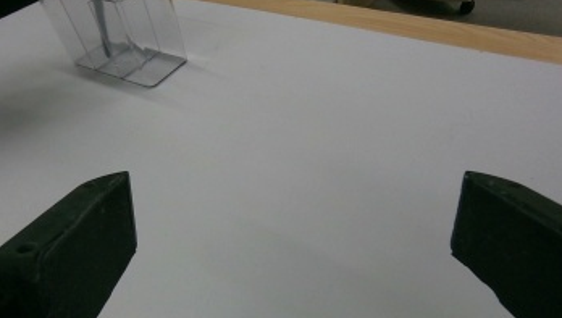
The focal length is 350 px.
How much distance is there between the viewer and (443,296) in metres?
0.188

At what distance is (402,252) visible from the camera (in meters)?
0.207

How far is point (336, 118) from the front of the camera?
0.957ft

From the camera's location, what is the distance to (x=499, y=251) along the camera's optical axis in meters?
0.082

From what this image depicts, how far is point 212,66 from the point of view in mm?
358

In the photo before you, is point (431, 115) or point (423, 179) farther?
point (431, 115)

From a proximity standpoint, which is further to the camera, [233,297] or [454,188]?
[454,188]

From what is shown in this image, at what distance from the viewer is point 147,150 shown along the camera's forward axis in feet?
0.909

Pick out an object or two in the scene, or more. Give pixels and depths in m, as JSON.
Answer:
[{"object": "container", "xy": [149, 46], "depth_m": 0.319}, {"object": "rod", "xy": [100, 25], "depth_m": 0.304}]

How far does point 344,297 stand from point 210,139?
6.23 inches

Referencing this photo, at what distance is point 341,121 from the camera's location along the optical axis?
0.289m

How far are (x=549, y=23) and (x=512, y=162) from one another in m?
1.750

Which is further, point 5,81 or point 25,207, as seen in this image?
point 5,81

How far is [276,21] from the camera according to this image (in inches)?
16.45

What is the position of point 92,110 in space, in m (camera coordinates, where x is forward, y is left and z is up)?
(0.319, 0.177, 0.046)

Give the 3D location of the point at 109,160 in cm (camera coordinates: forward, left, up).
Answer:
(27.2, 13.7, -0.1)

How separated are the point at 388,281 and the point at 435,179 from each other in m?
0.084

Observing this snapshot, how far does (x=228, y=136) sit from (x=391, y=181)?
0.129 meters
